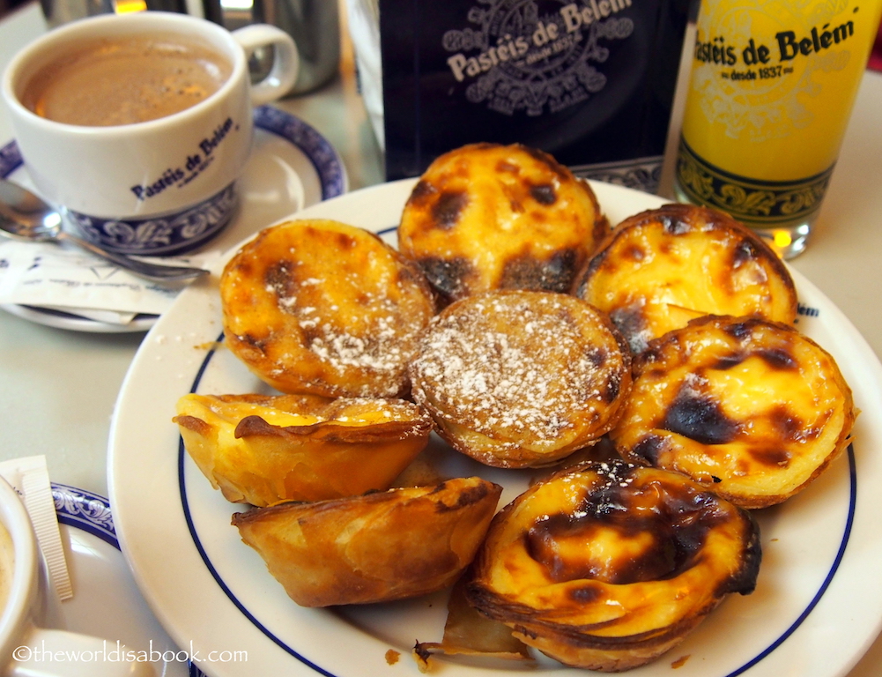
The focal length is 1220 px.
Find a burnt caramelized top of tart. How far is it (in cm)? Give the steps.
Location: (737, 408)
Edges: (630, 399), (854, 419)
Apparent size = √((854 − 630)² + (419 − 399)²) = 225 px
True size ≈ 6.9 cm
Depth = focal length × true size ÷ apparent size = 1220 × 6.9 ÷ 225 = 37.4 cm
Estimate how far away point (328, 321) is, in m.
0.40
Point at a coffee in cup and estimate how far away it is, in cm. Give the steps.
Location: (126, 79)
Edges: (20, 97), (230, 63)
Apparent size = √((230 − 20)² + (97 − 63)²) = 213 px
True size ≈ 8.4 cm
Depth = focal length × true size ÷ apparent size = 1220 × 8.4 ÷ 213 = 48.1 cm
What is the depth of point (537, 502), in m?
0.35
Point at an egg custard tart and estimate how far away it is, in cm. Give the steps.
Location: (611, 564)
Edges: (469, 585), (757, 543)
Apparent size = √((757 − 469)² + (585 − 543)²) = 291 px
True size ≈ 8.1 cm
Depth = focal length × true size ÷ apparent size = 1220 × 8.1 ÷ 291 = 34.0 cm
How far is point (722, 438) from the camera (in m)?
0.37
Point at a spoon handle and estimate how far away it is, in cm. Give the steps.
Location: (136, 264)
Edges: (58, 237), (204, 272)
Apparent size = √((204 − 58)² + (272 − 237)²) = 150 px
True size ≈ 5.5 cm
Depth = focal length × true size ÷ apparent size = 1220 × 5.5 ÷ 150 = 44.7 cm
